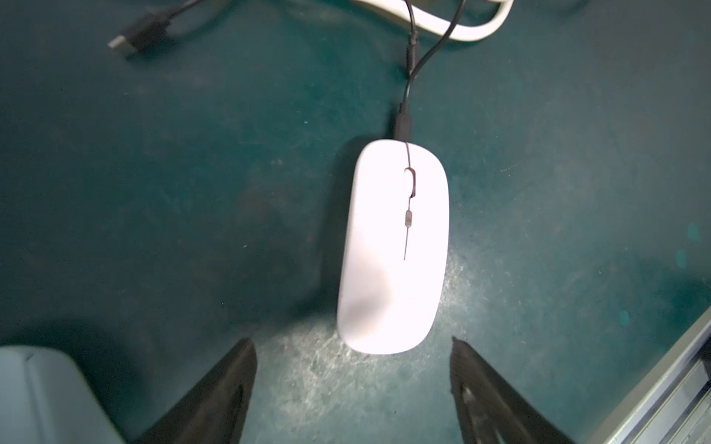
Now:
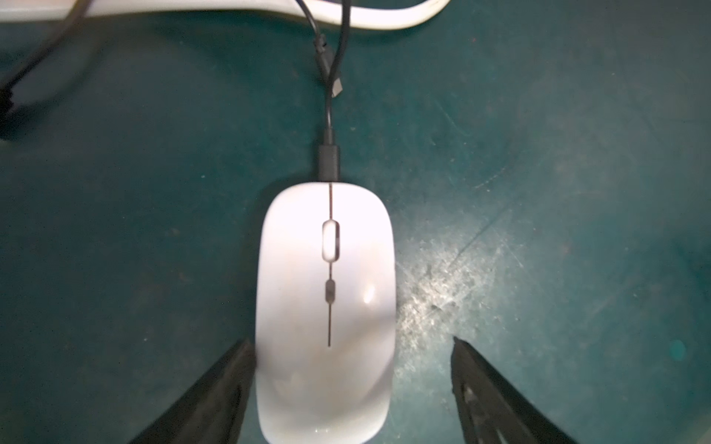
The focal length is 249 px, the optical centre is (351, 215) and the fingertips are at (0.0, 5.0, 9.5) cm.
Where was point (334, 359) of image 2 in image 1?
[407, 270]
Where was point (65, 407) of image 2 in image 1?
[172, 292]
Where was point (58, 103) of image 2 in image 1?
[191, 40]
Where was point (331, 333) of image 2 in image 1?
[407, 250]
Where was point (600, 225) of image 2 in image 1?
[581, 216]
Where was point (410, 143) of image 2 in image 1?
[459, 128]
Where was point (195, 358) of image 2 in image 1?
[282, 268]
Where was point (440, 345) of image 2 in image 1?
[465, 288]
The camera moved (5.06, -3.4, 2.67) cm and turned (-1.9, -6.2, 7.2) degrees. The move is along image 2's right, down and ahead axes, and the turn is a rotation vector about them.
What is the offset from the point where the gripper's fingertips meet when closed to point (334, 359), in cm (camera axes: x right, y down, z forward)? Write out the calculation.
In image 1: (407, 270)
Lens distortion: small
With the camera's turn undone = (407, 270) rotated by (1.9, 6.2, -7.2) degrees = (442, 254)
Shift in x = 442 - 334 = 108 px
Pixels from centre = 442 - 351 = 91 px
Depth = (focal length * move right - pixels from centre * move ahead) / shift = (249 * 5.06 - 91 * 2.67) / 108 = (1259.94 - 242.97) / 108 = 1016.97 / 108 = 9.4 cm
Right of the camera: about -0.7 cm
Down from the camera: about 5.1 cm
From the fingertips = (right, down, depth) - fingertips = (-0.7, 5.1, 9.4) - (0.0, 5.0, 9.5) = (-0.7, 0.1, -0.1) cm
Would closing now pinch that exact spot? yes
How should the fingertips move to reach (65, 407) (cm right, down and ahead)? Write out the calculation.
In image 1: (172, 292)
Lens distortion: small
With the camera's turn undone = (172, 292) rotated by (1.9, 6.2, -7.2) degrees = (221, 297)
Shift in x = 221 - 65 = 156 px
Pixels from centre = 221 - 351 = -130 px
Depth = (focal length * move right - pixels from centre * move ahead) / shift = (249 * 5.06 - (-130) * 2.67) / 156 = (1259.94 - (-347.1)) / 156 = 1607.04 / 156 = 10.3 cm
Right of the camera: about -11.9 cm
Down from the camera: about 7.5 cm
From the fingertips = (right, down, depth) - fingertips = (-11.9, 7.5, 10.3) - (0.0, 5.0, 9.5) = (-11.9, 2.5, 0.8) cm
Would closing now pinch that exact spot? no
